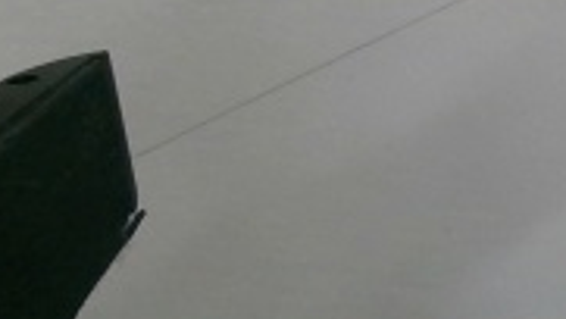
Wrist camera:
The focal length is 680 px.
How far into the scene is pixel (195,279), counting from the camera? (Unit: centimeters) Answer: 17.7
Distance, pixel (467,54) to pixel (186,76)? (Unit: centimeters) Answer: 8.2
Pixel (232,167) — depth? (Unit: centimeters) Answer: 18.8
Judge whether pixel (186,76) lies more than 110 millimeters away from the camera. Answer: yes
